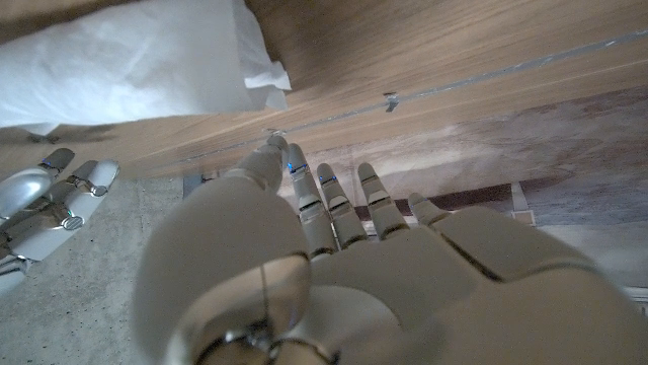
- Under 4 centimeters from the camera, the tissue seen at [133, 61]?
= no
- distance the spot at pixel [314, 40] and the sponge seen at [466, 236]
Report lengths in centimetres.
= sponge not found
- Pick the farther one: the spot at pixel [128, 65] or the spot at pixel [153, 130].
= spot at pixel [153, 130]
